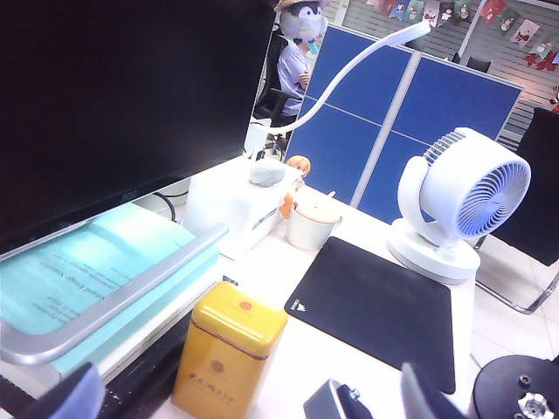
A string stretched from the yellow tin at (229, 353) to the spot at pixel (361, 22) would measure 541.5 cm.
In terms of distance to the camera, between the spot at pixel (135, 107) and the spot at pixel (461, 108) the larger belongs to the spot at pixel (461, 108).
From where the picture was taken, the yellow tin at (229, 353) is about 37.4 cm away.
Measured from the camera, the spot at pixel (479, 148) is 77.6 cm away.
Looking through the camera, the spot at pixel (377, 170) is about 265.4 cm away.
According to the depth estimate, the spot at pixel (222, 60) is 47.4 cm from the camera.
